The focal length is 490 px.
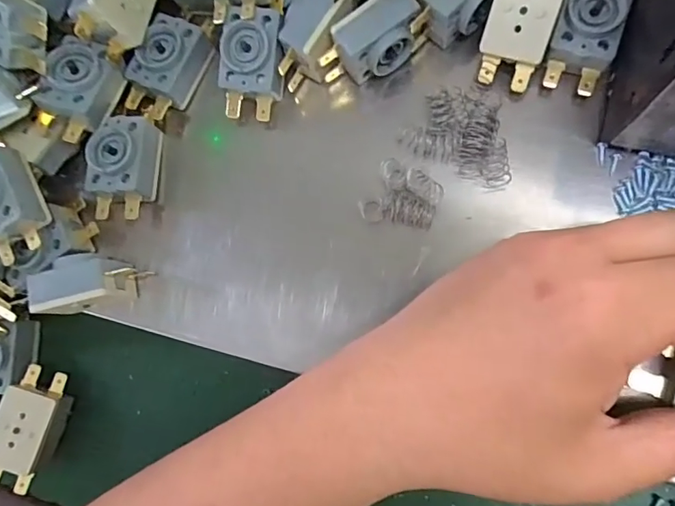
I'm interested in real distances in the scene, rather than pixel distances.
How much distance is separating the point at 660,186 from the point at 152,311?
0.23 m

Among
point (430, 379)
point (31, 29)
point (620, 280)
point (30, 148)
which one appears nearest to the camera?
point (620, 280)

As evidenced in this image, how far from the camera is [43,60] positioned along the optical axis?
218 millimetres

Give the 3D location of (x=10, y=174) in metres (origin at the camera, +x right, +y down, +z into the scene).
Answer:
(-0.139, -0.033, 0.213)

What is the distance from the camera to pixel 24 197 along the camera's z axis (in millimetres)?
212

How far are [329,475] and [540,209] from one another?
14.0 centimetres

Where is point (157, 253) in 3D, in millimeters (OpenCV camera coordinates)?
(-87, 0, 241)

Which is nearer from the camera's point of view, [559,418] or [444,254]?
[559,418]

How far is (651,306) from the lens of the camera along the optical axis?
127mm

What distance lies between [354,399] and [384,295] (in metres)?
0.06

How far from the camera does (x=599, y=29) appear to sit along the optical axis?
20.2cm

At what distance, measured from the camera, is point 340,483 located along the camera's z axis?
16.1cm

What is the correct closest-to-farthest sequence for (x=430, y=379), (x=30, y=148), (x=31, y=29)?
(x=430, y=379) < (x=31, y=29) < (x=30, y=148)

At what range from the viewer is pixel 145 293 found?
0.24 metres

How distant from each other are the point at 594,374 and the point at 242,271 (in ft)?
0.50

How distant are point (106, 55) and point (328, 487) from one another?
0.21 meters

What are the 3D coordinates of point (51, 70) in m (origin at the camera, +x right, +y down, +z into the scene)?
(-0.124, -0.079, 0.217)

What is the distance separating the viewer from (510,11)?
0.20 meters

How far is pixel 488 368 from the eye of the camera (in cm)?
14.3

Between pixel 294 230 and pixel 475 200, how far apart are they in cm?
8.3

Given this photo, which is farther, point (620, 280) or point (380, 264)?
point (380, 264)

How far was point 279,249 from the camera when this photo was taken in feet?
0.75

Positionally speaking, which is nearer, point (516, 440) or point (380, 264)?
point (516, 440)
